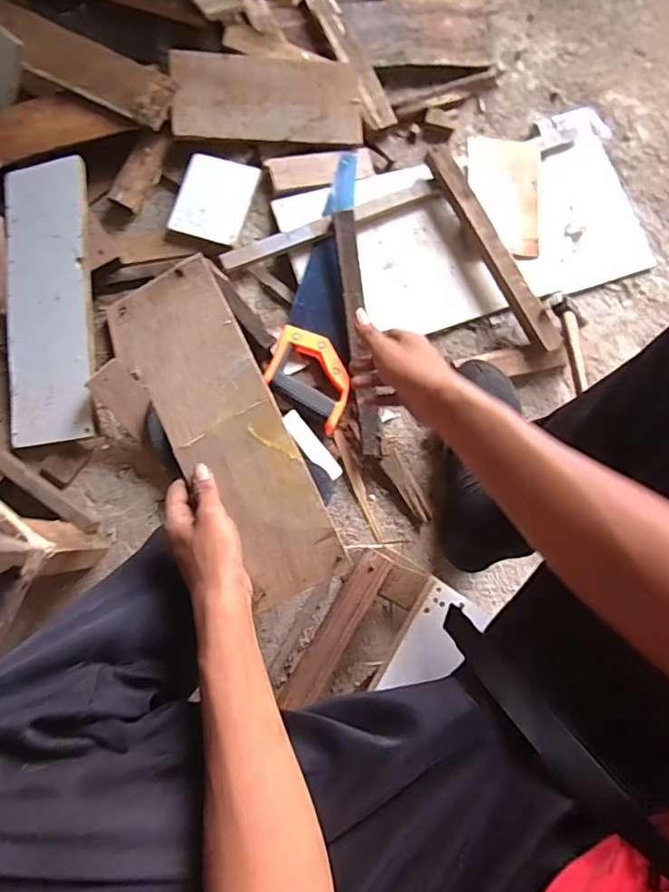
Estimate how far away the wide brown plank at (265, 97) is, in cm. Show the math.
Opposite edges: (171, 98), (360, 107)
Physical span: about 29.1 cm
Apparent span = sqrt((360 - 171)^2 + (107 - 98)^2) = 189 px
Focal length: about 520 px
Distance = focal length * physical span / apparent span = 520 * 29.1 / 189 = 80.1 cm
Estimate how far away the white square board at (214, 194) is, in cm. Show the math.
Opposite edges: (229, 160), (200, 240)
Physical span: about 12.7 cm
Apparent span = sqrt((229 - 200)^2 + (240 - 160)^2) = 85 px
Distance = focal length * physical span / apparent span = 520 * 12.7 / 85 = 77.7 cm
